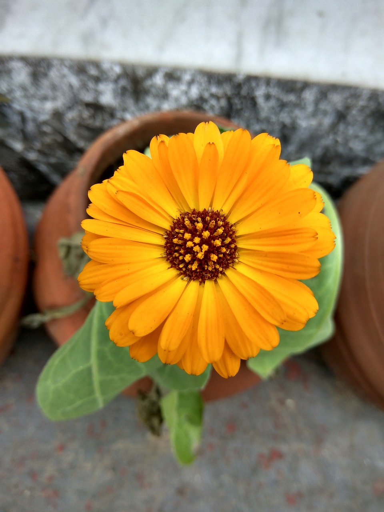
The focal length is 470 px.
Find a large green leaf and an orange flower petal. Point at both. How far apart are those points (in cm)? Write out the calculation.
Large green leaf: pixel (322, 296), depth ≈ 16.9 cm
Orange flower petal: pixel (210, 324), depth ≈ 12.2 cm
Offset in the image plane ≈ 4.2 cm
Depth offset = 16.9 - 12.2 = 4.7 cm
Total distance = √(offset in the image plane² + depth offset²) = √(4.2² + 4.7²) = 6.3 cm
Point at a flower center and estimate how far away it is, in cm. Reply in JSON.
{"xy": [201, 244], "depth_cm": 14.7}
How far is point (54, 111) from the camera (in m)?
0.203
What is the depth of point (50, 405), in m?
0.155
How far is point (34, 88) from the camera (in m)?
0.193
